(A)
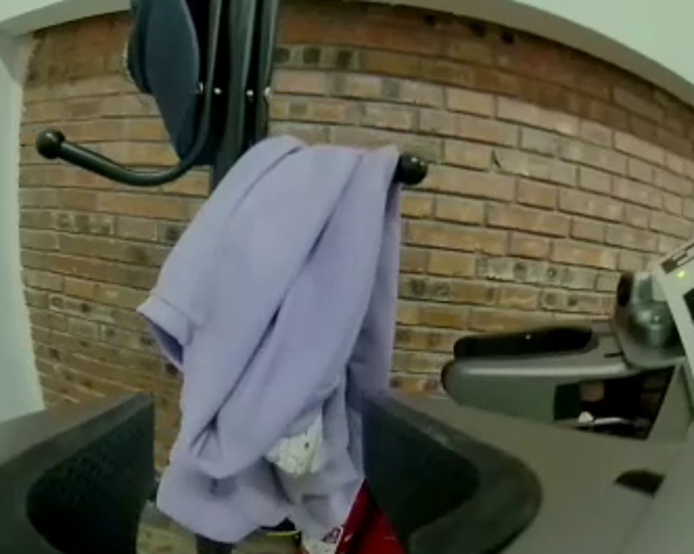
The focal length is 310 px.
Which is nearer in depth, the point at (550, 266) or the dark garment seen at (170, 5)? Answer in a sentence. Of the point at (550, 266) and the dark garment seen at (170, 5), the one in front from the camera's view is the dark garment seen at (170, 5).
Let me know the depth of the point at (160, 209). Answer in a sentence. The distance between the lens and the point at (160, 209) is 0.597 m.
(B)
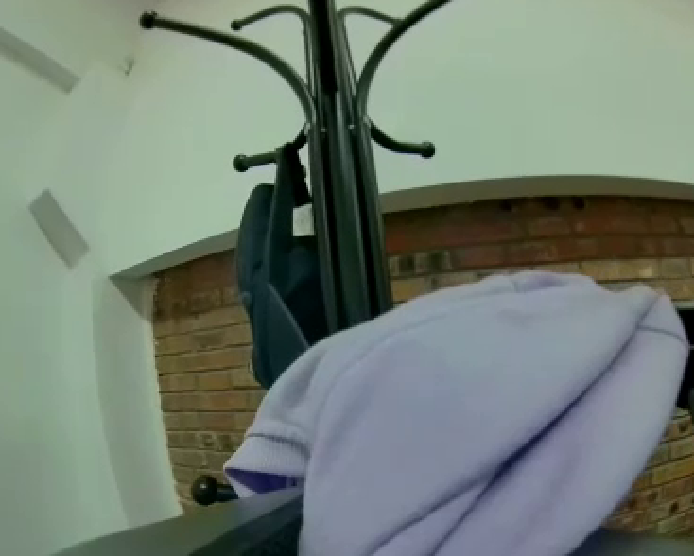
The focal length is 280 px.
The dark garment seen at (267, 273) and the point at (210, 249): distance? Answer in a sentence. The real-world distance between the dark garment seen at (267, 273) and the point at (210, 249) is approximately 0.564 m.
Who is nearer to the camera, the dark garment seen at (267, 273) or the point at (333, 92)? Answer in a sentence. Between the dark garment seen at (267, 273) and the point at (333, 92), the one that comes first in depth is the dark garment seen at (267, 273).
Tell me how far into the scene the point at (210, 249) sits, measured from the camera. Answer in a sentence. Seen from the camera, the point at (210, 249) lies at a depth of 0.690 m.
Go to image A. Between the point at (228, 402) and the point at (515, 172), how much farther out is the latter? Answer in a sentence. The difference in camera distance, the point at (515, 172) minus the point at (228, 402), is 0.522 m.
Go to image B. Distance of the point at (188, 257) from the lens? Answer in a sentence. The point at (188, 257) appears at a camera distance of 0.718 m.
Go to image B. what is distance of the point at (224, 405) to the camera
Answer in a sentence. The distance between the lens and the point at (224, 405) is 0.680 m.
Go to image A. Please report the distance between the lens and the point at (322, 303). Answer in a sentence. Seen from the camera, the point at (322, 303) lies at a depth of 0.159 m.
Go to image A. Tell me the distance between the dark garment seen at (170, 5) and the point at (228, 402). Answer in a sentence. In the real scene, the dark garment seen at (170, 5) and the point at (228, 402) are separated by 0.253 m, point to point.
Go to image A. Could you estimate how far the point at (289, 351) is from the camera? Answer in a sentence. In camera coordinates, the point at (289, 351) has a depth of 0.151 m.
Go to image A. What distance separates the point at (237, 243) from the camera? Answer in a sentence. From where the picture was taken, the point at (237, 243) is about 0.158 m away.
